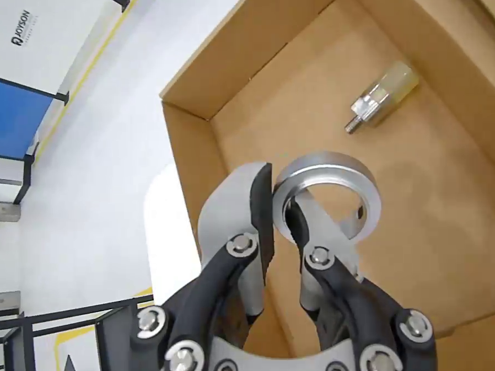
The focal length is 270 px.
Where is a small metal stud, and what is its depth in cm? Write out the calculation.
Location: (383, 96)
Edge pixels: (367, 87), (390, 112)
Size in pixels = sqrt((390 - 367)^2 + (112 - 87)^2) = 34 px
Actual size: about 2.4 cm
Depth = focal length * actual size / size in pixels = 270 * 2.4 / 34 = 19.1 cm
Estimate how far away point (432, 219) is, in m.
0.18
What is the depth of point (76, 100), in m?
2.66
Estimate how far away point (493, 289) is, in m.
0.15
